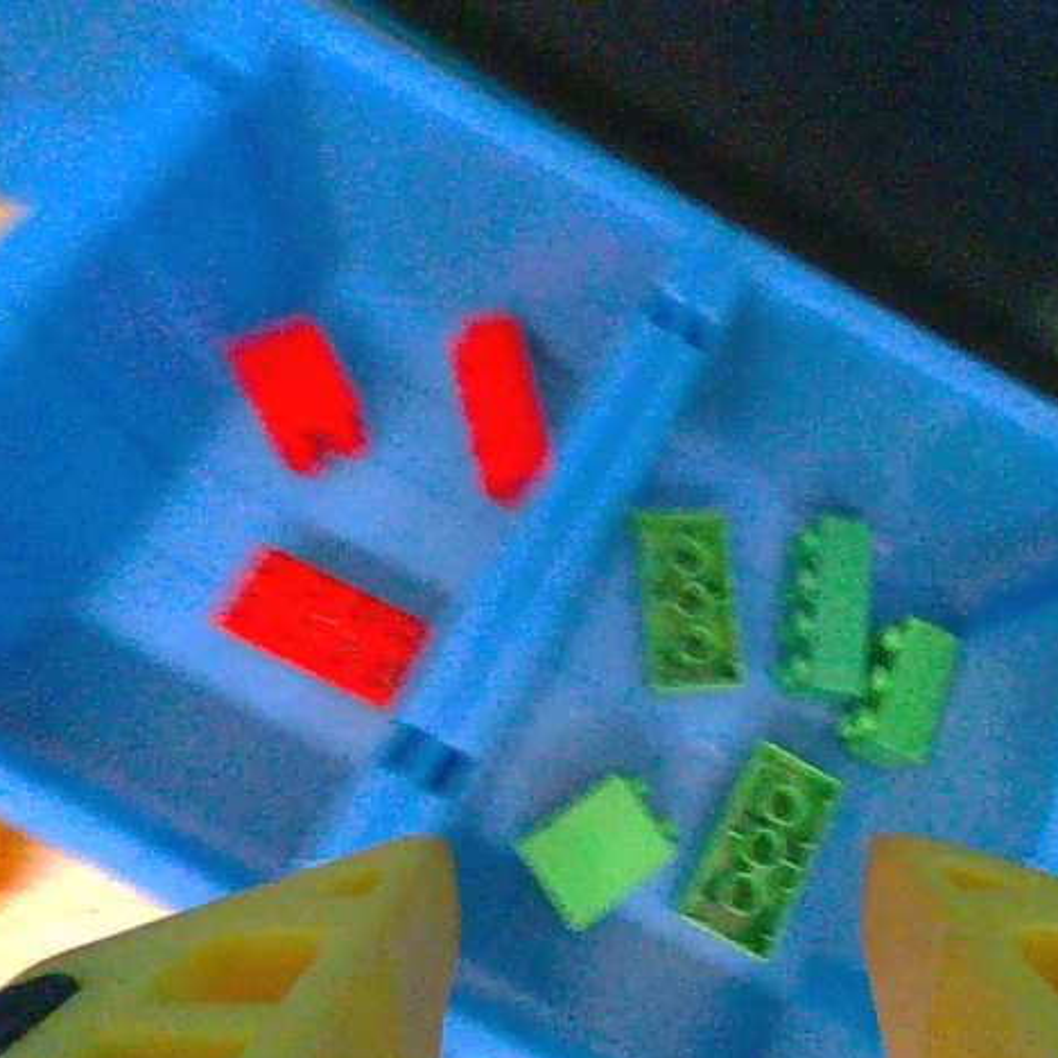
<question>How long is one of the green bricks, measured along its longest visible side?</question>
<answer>It comes to about 0.066 m.</answer>
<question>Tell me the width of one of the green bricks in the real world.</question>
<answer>I'd estimate 0.035 m.</answer>
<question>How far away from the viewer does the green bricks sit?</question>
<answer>That's 0.318 m.</answer>
